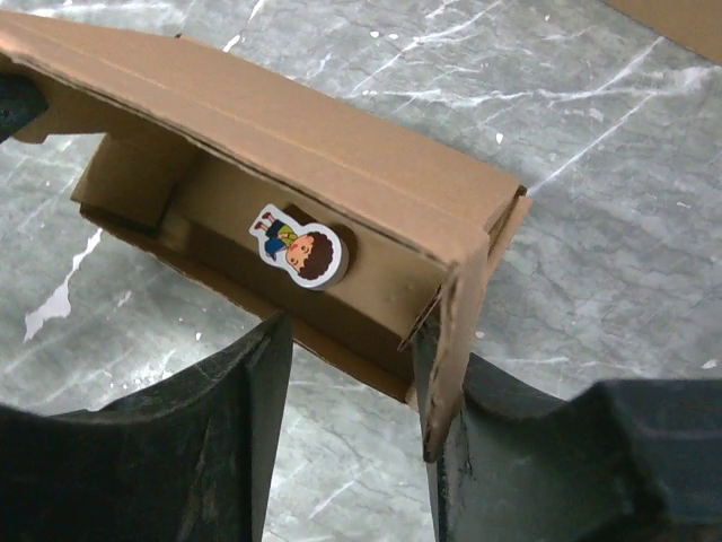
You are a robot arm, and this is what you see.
**Depth of the surface at column 410, row 309 from the viewer? In cm, please. Leave out the unit.**
22.2

**Check whether the distance from the camera to the surface at column 257, row 35 exceeds 10 cm. Reply YES or NO.**
YES

**Distance of the surface at column 442, row 51 from the lens? In cm, please. Leave out the unit.**
25.0

